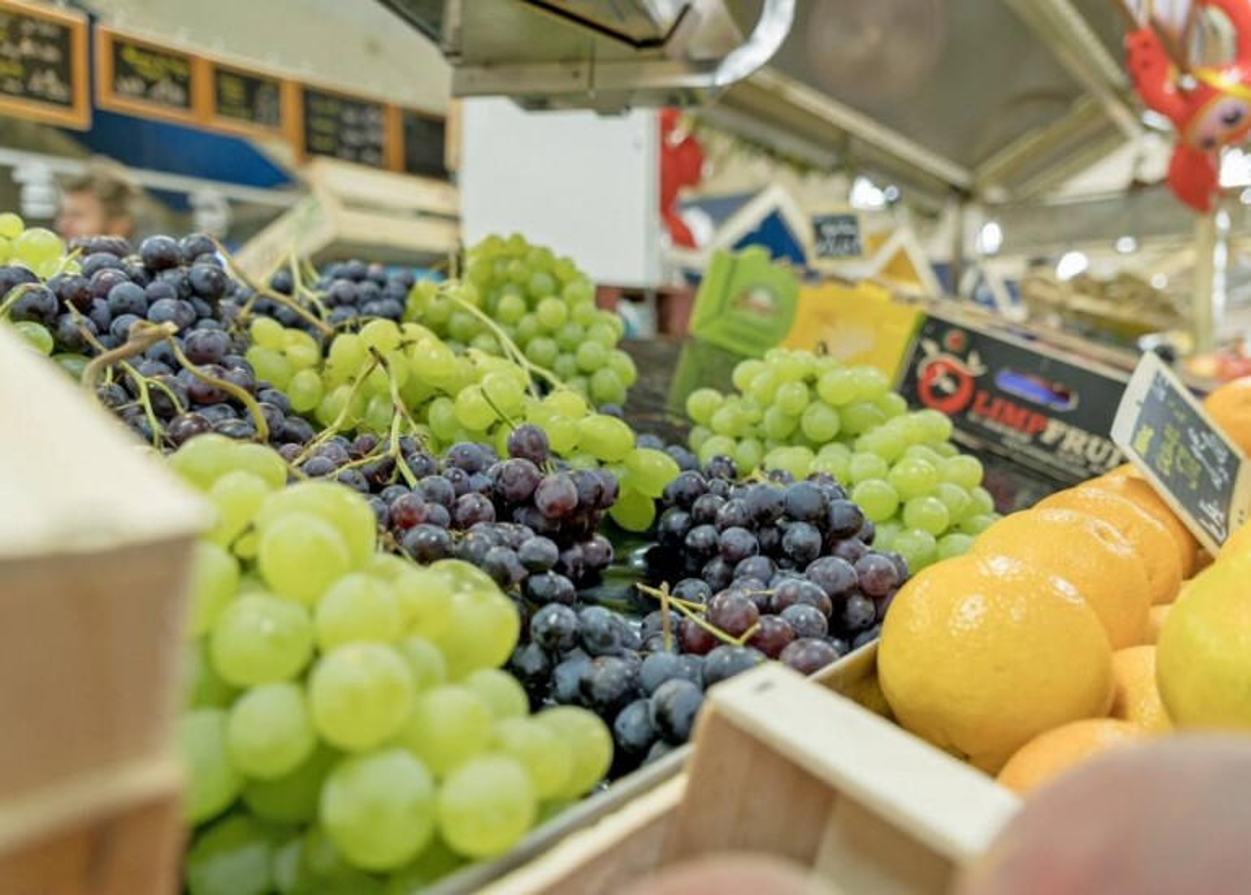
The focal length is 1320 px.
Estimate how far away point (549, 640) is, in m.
0.437
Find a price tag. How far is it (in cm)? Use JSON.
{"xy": [1183, 453], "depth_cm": 61.0}
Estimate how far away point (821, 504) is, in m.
0.511
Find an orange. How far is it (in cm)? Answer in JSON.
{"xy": [991, 657], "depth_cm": 41.8}
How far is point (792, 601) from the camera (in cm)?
46.4
